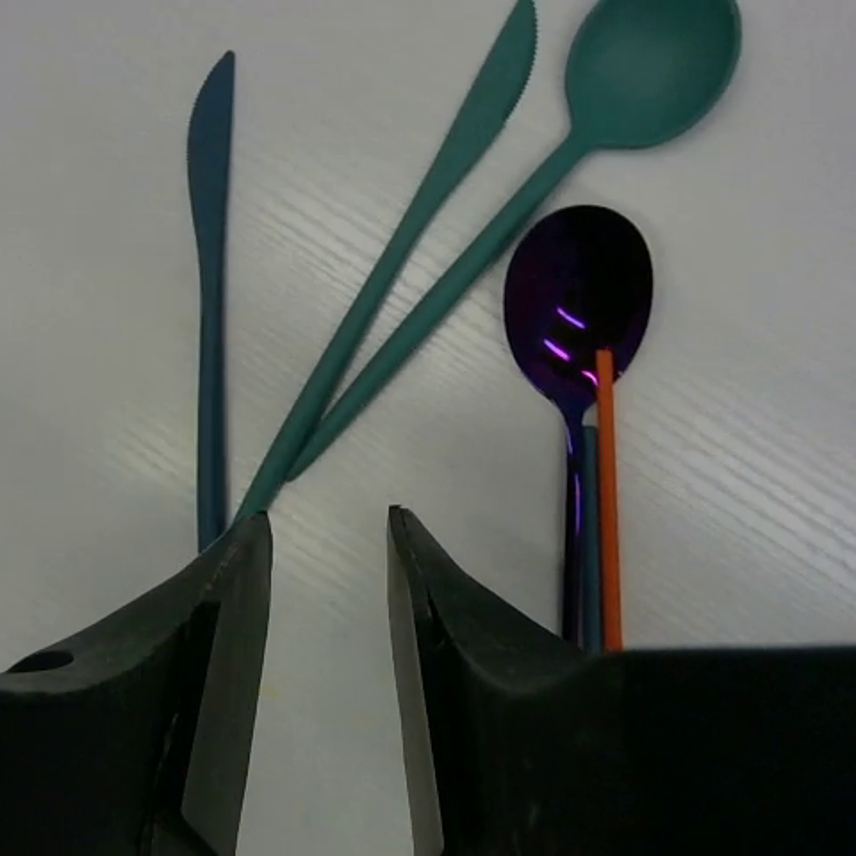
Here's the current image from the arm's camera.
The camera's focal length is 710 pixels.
What is the depth gap between the gripper fingertips and the purple spoon at (582, 277), along the approach direction only, in cm? Answer: approx. 6.6 cm
What forward advance puts the fingertips level with the thin teal utensil at (489, 102), in cm? Answer: approx. 11.8 cm
Which way should I jog the tool to line it up with the thin teal utensil at (489, 102), left or right? Answer: right
How far are the gripper fingertips from the dark teal-blue knife at (213, 116), in cm? Answer: approx. 14.0 cm
